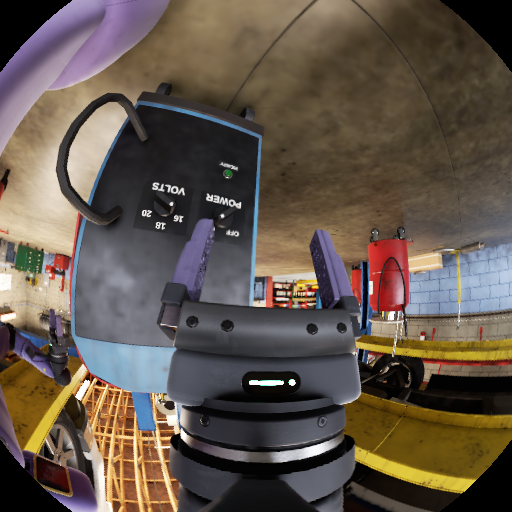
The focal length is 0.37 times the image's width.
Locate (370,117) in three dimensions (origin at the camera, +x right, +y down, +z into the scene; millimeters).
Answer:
(395, -478, 447)

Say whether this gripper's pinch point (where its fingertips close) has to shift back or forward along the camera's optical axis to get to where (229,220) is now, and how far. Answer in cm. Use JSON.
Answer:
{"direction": "forward", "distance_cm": 21.7}

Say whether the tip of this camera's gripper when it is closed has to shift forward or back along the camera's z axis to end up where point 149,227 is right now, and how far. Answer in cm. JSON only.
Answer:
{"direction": "forward", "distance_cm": 15.1}

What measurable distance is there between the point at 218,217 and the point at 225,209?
0.040 metres

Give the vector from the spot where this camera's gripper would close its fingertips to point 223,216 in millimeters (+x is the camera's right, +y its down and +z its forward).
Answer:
(-61, -51, 186)

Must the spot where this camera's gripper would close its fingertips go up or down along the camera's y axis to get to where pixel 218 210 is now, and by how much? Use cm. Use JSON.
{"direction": "up", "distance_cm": 6.8}

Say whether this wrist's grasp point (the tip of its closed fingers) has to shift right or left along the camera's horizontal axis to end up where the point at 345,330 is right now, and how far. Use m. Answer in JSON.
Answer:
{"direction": "right", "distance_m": 0.030}

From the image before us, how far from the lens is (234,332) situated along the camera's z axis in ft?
0.206

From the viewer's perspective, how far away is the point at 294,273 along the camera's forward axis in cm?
567.8

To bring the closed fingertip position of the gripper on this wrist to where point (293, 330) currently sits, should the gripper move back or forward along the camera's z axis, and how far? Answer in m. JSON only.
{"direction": "back", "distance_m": 0.064}

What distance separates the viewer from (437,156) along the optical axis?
0.487m

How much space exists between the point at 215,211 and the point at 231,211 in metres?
0.033

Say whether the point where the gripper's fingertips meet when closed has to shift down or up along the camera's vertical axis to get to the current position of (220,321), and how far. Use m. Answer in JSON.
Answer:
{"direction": "down", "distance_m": 0.040}

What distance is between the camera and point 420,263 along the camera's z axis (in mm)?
2270

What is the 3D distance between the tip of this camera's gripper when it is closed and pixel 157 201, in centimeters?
23.8

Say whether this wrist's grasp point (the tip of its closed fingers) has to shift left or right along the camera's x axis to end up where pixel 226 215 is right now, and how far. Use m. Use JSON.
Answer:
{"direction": "left", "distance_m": 0.056}

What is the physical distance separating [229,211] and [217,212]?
2.8 centimetres

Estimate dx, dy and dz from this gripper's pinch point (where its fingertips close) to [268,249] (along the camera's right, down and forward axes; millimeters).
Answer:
(166, -73, 2474)

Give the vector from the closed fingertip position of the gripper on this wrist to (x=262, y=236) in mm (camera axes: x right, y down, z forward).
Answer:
(63, -190, 1872)

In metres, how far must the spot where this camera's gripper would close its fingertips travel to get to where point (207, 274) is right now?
0.218
